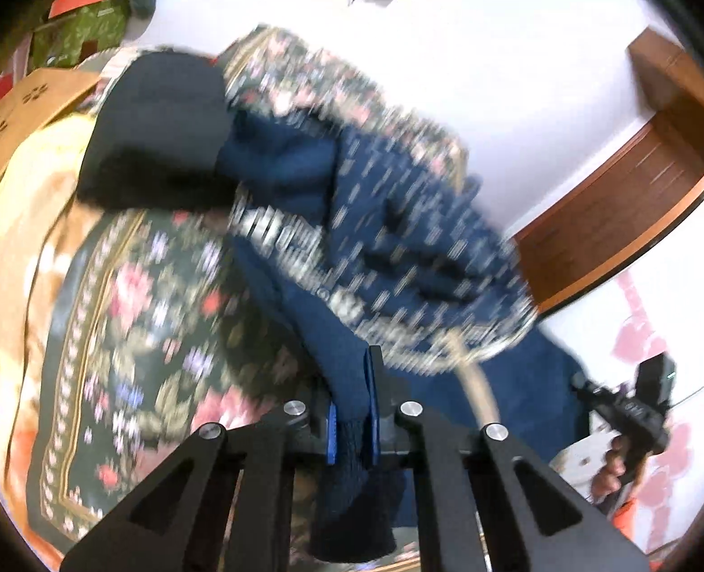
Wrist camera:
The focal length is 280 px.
1. Is the black cloth near (156,130) nearer than 10 centimetres to the camera or not? Not visible? Then just say "can't see it".
no
2. ok so the floral bedspread near (151,310) and the spot at (569,342), which one is further away from the camera in this shot
Not visible? Then just say "can't see it".
the spot at (569,342)
3. please estimate depth for the navy garment near (421,247)
Not visible? Then just say "can't see it".
approx. 26 centimetres
4. Tell me how far it is between the spot at (461,117) and the spot at (532,159).
approx. 69 centimetres
